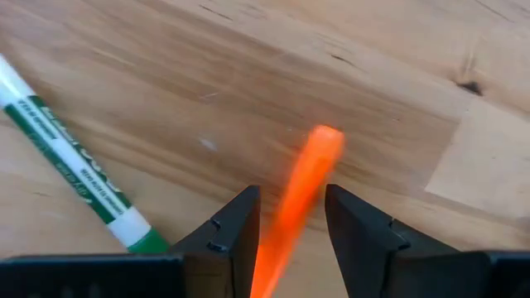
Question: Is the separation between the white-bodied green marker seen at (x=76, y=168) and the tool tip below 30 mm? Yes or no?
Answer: No.

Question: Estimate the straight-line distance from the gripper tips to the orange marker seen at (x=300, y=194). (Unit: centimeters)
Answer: 0.3

